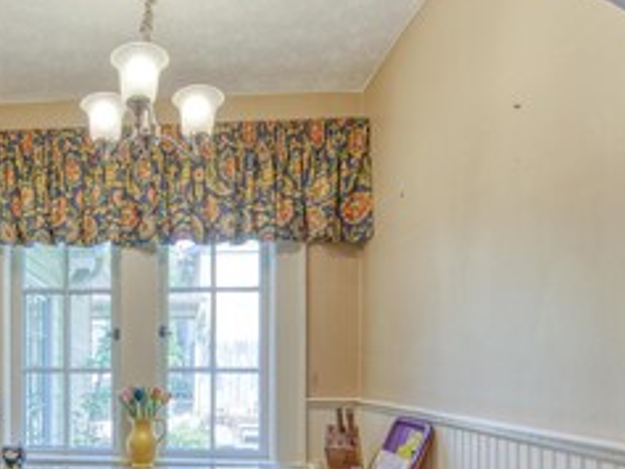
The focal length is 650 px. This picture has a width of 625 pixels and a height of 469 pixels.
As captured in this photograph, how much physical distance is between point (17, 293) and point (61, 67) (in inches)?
39.5

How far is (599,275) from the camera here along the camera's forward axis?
158cm

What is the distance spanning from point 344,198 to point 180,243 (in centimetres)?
71

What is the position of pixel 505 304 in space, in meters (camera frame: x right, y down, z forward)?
(0.46, 0.20, 1.91)

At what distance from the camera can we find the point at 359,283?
3.03 meters

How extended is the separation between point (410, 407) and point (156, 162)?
4.71 ft

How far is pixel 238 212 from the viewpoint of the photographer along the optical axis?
289cm

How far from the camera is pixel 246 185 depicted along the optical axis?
2.91 m

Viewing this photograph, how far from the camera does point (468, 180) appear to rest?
7.12ft

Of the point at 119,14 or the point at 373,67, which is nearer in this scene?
the point at 119,14

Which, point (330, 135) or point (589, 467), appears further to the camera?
point (330, 135)

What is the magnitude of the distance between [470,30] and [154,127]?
0.93 m

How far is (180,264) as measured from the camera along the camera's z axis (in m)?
2.96

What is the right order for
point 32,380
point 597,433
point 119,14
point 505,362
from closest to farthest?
point 597,433 < point 505,362 < point 119,14 < point 32,380

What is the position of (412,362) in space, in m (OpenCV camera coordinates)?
(0.32, 0.47, 2.46)

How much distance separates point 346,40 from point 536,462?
1.67 m

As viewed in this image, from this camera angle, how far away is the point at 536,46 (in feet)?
6.12

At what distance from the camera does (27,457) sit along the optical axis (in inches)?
103

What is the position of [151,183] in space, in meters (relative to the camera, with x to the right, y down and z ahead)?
(-0.71, -0.22, 2.82)

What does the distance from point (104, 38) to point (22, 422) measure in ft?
5.45

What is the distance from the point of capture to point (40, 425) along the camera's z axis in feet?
8.91

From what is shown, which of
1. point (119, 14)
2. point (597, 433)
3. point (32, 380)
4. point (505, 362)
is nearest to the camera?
point (597, 433)
